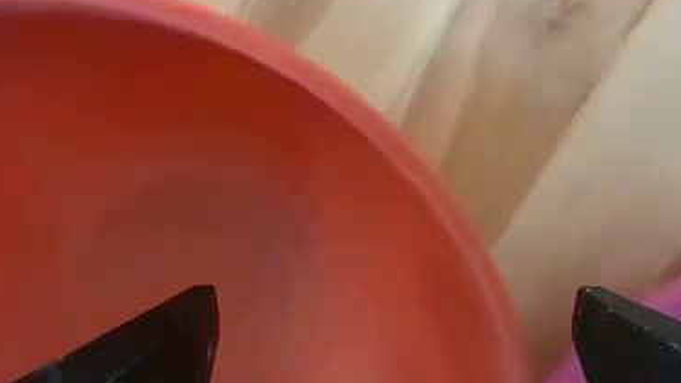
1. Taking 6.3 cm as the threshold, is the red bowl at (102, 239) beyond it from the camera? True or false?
true
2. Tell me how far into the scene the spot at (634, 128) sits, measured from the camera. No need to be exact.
I'd say 15 cm.
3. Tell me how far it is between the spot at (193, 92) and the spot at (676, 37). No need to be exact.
It comes to 11 cm.
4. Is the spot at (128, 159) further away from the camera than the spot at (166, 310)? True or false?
true
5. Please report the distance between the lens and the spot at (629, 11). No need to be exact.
Somewhere near 14 cm.
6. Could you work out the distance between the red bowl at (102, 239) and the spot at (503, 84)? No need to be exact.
The distance is about 11 cm.
